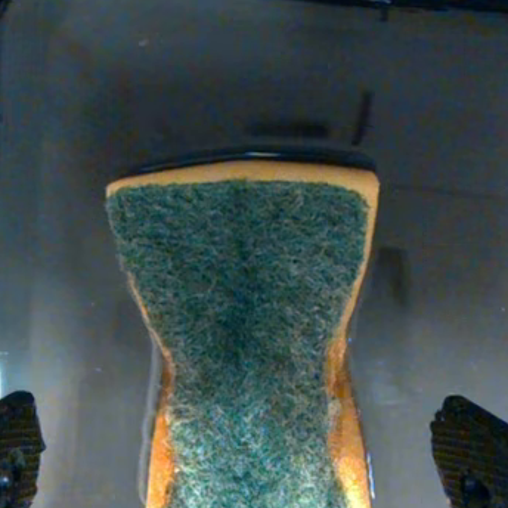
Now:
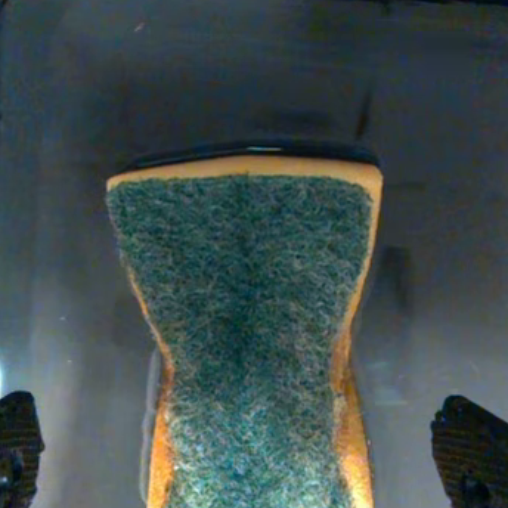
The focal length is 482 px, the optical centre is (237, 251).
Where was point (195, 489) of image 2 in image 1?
[195, 491]
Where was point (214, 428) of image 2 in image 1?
[214, 431]
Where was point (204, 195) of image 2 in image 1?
[203, 200]
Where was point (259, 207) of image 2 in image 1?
[257, 212]
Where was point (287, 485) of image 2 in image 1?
[283, 487]
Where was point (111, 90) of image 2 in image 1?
[111, 94]
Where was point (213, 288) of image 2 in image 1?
[212, 292]
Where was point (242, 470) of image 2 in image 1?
[241, 472]
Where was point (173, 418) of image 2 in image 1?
[174, 421]
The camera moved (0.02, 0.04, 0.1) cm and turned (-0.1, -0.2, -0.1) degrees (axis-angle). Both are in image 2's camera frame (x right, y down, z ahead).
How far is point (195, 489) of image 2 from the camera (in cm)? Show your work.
Match in image 1: (195, 491)
Lens distortion: small
Without the rotation = (195, 491) rotated by (0.1, 0.2, 0.1) degrees = (196, 490)
Disparity in x = 196 - 195 = 1 px, too small to triangulate
Depth ≈ 10.3 cm
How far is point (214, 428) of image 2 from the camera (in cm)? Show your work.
Match in image 1: (214, 431)
Lens distortion: small
Without the rotation = (214, 431) rotated by (0.1, 0.2, 0.1) degrees = (215, 430)
Disparity in y = 430 - 428 = 2 px, too small to triangulate
Depth ≈ 10.2 cm
